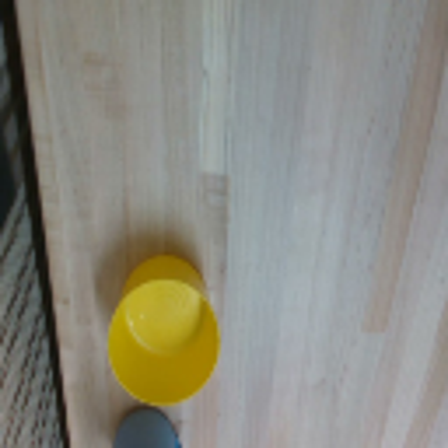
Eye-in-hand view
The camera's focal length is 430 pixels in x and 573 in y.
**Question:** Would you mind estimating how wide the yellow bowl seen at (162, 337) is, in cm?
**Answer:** 11.2 centimeters

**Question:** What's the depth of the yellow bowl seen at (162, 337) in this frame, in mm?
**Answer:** 482 millimeters

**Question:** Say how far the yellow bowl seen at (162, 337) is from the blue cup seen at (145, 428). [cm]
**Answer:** 9.7 centimeters

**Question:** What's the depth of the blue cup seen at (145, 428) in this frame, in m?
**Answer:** 0.516 meters

